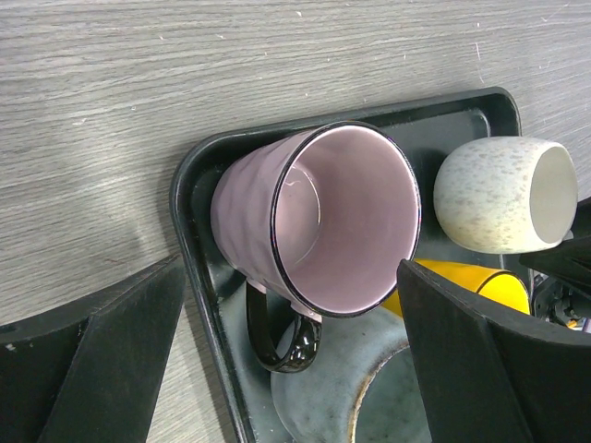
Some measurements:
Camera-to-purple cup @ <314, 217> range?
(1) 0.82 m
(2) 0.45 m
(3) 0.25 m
3
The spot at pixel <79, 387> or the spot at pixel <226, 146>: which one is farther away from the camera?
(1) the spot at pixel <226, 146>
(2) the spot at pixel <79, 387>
1
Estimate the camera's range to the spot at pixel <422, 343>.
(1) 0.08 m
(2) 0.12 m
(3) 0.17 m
2
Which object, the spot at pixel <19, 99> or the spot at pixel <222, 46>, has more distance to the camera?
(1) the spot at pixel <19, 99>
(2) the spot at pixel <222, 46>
2
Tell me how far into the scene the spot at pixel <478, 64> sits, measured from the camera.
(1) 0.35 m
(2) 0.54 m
1
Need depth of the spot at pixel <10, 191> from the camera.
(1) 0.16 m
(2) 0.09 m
1
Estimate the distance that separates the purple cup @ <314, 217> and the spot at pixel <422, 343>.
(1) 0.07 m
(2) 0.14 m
2
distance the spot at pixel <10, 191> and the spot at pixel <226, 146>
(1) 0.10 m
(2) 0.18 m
1
